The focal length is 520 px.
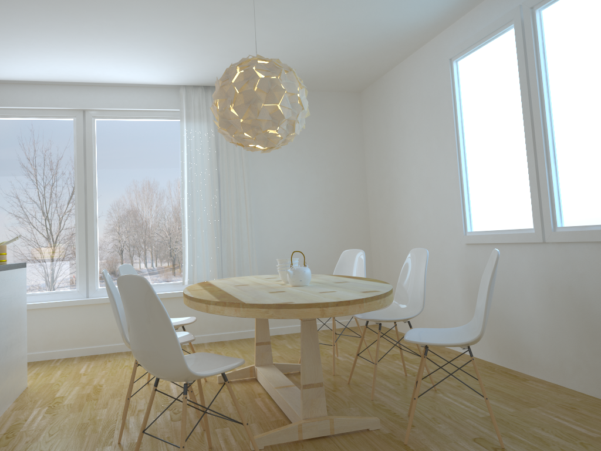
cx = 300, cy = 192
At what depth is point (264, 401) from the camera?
3288mm

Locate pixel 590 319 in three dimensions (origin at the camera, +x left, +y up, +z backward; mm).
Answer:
(-1689, -739, -3023)

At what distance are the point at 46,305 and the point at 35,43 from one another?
2422 millimetres

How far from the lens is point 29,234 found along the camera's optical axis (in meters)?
5.12

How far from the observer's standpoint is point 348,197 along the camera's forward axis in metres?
5.99

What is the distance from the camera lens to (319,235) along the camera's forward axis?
5847 mm

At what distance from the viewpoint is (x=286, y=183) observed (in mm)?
5806

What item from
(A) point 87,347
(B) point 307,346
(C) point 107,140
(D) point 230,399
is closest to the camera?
(B) point 307,346

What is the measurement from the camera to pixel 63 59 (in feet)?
15.0

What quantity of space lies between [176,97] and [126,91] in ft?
1.67

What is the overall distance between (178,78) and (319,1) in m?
2.07

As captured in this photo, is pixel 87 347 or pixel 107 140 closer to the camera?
pixel 87 347

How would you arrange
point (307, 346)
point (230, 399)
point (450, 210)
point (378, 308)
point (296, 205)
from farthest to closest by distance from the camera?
point (296, 205), point (450, 210), point (230, 399), point (307, 346), point (378, 308)

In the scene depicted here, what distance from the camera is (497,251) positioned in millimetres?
2551

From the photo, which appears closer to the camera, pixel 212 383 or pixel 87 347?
pixel 212 383

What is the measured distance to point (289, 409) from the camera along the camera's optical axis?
113 inches

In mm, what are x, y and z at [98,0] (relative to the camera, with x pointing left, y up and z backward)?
(1374, 1310, -3539)

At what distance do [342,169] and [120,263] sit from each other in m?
2.63

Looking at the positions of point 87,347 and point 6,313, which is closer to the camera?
point 6,313

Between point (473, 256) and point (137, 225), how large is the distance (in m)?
3.34

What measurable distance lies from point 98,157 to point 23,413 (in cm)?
273

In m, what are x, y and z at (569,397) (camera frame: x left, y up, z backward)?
(-1.57, -1.19, -3.03)

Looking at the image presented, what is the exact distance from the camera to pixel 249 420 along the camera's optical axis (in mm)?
2955
